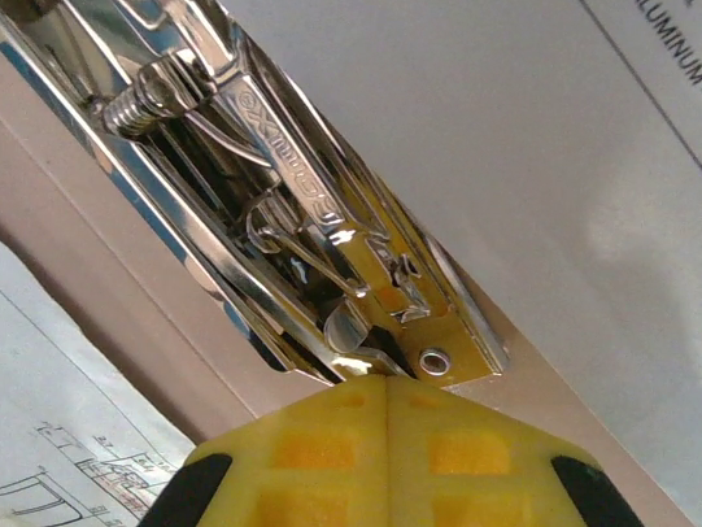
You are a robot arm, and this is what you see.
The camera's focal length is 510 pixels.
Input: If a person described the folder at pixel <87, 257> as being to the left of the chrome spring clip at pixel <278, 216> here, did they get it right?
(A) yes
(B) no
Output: A
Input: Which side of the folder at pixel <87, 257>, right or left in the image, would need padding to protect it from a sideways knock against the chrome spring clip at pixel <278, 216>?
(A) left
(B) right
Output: B
